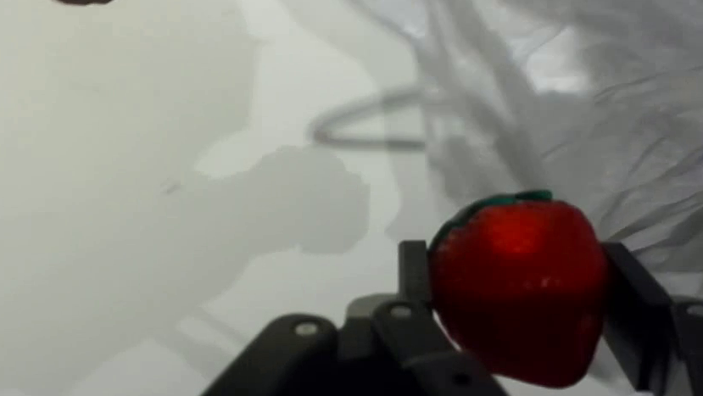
Question: Tell me the distance between the camera and point 295,129. In cm, please.
Answer: 32.9 cm

Question: Which is nearer to the camera, would you say: point 131,299 or point 279,154?
Answer: point 279,154

Question: From this vantage point, how far off is point 352,285? In cm, please.
Answer: 37.4 cm

Question: In this image, which is closer: point 252,119 or point 413,352?
Answer: point 413,352

Question: Where along the depth axis is point 442,56, counting from the camera? In cm, please.
Answer: 28.6 cm

Question: Determine the distance from point 413,352 to point 252,119. In cm, please.
Answer: 23.9 cm

